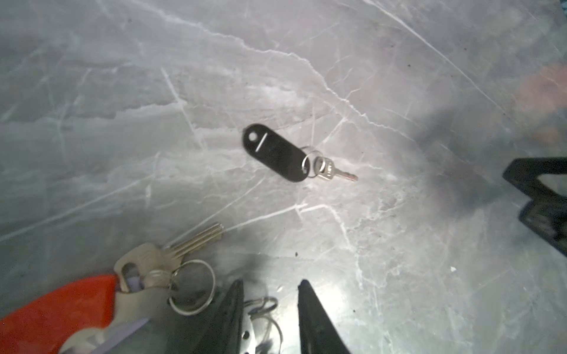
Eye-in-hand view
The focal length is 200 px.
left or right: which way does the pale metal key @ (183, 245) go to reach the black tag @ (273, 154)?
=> right
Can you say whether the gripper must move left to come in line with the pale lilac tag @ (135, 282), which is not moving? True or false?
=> true
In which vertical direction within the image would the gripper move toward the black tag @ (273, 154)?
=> up
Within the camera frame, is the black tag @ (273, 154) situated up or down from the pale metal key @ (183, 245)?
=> up
